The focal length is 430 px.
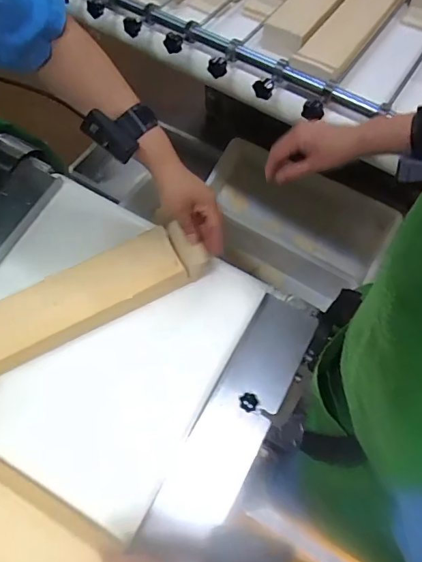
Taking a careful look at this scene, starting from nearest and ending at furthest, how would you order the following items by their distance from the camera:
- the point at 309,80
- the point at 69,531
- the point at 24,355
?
the point at 69,531 < the point at 24,355 < the point at 309,80

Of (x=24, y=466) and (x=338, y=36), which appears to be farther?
(x=338, y=36)

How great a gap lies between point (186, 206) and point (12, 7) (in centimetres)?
30.5

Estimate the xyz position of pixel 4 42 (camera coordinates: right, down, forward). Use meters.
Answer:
(-0.243, -0.281, 0.473)

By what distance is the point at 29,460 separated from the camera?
23.37 inches

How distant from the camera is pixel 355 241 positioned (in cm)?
156.3

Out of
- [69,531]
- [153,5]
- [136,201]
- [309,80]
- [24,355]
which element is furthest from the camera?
[136,201]

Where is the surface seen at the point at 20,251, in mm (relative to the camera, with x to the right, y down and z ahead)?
(-288, -46, 638)

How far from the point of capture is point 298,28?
0.77m

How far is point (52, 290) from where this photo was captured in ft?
1.86

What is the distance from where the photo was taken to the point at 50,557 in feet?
1.58

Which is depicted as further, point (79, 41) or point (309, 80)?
point (309, 80)

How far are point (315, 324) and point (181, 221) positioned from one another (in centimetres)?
23.0

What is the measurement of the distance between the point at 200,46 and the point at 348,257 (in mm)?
983

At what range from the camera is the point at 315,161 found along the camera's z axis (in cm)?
52.9

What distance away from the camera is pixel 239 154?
172.7 cm

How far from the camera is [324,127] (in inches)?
20.76

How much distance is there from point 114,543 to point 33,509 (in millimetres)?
97

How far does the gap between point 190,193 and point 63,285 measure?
0.21 meters

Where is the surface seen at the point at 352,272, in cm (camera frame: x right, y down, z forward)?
(51.2, -3.6, 155.3)

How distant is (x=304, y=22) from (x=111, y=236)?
1.821 ft

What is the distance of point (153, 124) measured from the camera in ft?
1.78

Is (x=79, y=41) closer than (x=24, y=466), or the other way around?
(x=79, y=41)
